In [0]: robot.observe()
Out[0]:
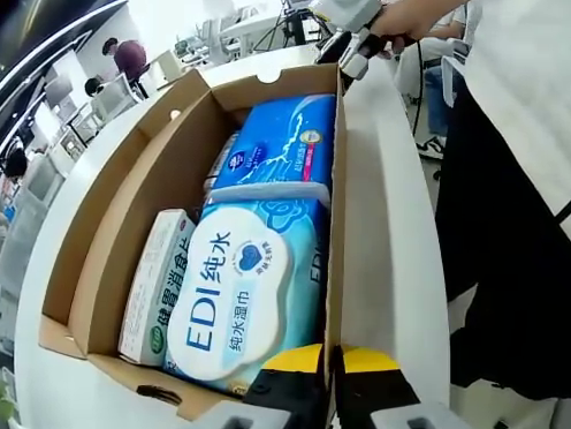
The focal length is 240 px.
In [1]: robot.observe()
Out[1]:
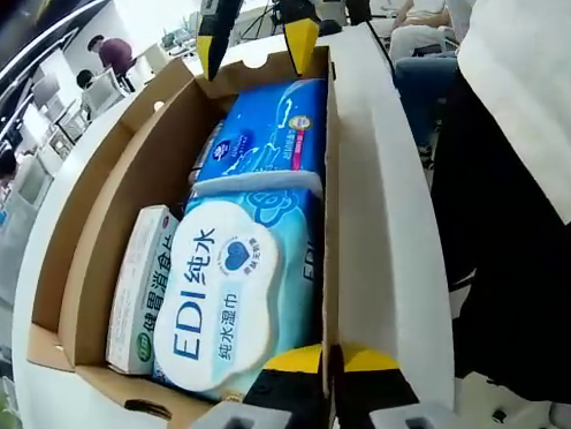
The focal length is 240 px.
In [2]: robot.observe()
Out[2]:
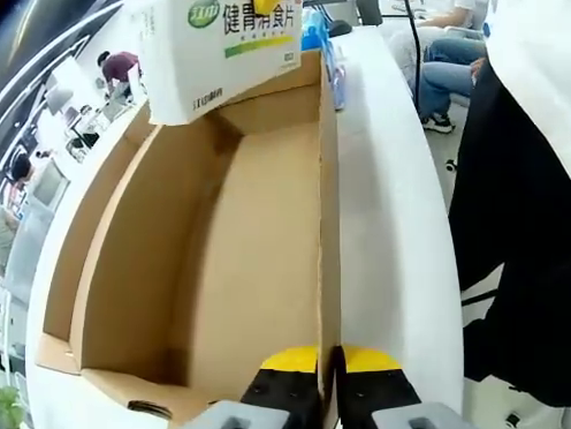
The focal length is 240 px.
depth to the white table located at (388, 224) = 7.0 inches
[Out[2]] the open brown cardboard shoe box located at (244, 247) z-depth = 8.1 inches
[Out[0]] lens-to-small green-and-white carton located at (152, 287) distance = 5.8 inches
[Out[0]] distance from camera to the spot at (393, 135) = 10.3 inches
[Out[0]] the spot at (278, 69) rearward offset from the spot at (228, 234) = 13.1 inches
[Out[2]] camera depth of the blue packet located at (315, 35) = 8.0 inches
